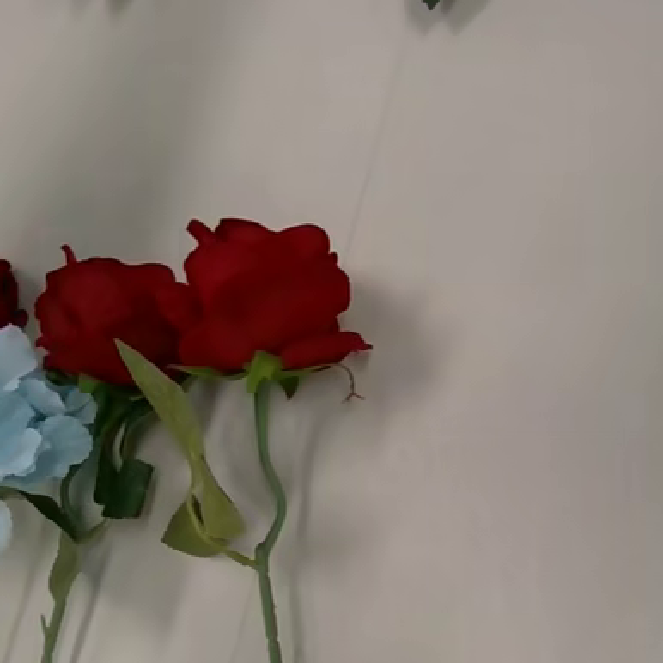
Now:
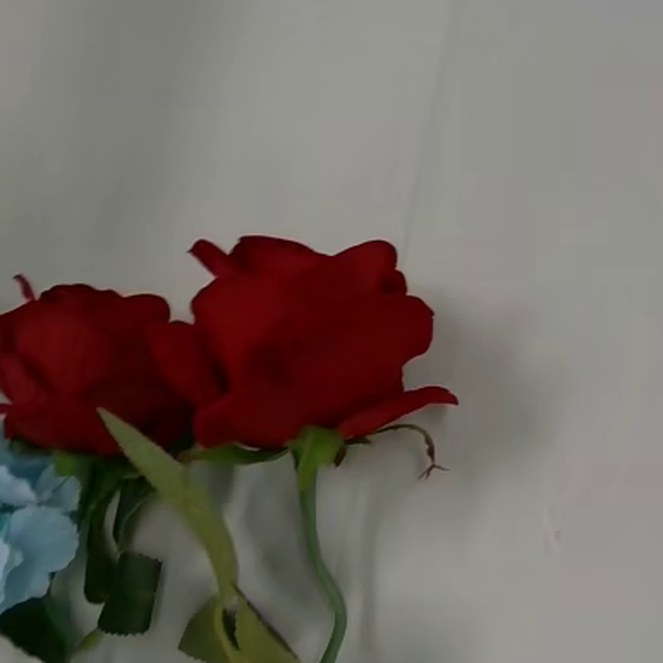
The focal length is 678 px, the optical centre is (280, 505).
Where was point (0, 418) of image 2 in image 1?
[42, 352]
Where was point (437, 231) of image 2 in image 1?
[371, 229]
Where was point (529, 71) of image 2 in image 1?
[441, 118]
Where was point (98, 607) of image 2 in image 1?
[103, 506]
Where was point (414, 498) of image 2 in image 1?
[342, 424]
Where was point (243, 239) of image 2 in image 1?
[222, 220]
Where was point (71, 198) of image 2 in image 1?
[108, 196]
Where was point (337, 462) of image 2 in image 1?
[288, 395]
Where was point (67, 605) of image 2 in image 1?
[79, 508]
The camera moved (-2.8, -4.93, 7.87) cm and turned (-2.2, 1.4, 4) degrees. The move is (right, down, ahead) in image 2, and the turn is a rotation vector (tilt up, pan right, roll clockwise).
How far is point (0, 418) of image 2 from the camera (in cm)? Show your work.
Match in image 1: (42, 352)
Lens distortion: small
With the camera's turn undone = (42, 352) rotated by (2.2, -1.4, -4) degrees = (10, 341)
Shift in y = 341 - 418 = -77 px
Pixels from centre = 341 - 505 = -164 px
Depth = (focal length * move down - pixels from centre * move ahead) / shift = (678 * (-4.93) - (-164) * 7.87) / (-77) = (-3342.54 - (-1290.68)) / (-77) = -2051.86 / (-77) = 26.6 cm
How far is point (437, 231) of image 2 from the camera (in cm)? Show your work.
Match in image 1: (371, 229)
Lens distortion: small
With the camera's turn undone = (371, 229) rotated by (2.2, -1.4, -4) degrees = (335, 194)
Shift in x = 335 - 437 = -102 px
Pixels from centre = 335 - 280 = 55 px
Depth = (focal length * move right - pixels from centre * move ahead) / shift = (678 * (-2.8) - 55 * 7.87) / (-102) = (-1898.4 - 432.85) / (-102) = -2331.25 / (-102) = 22.9 cm
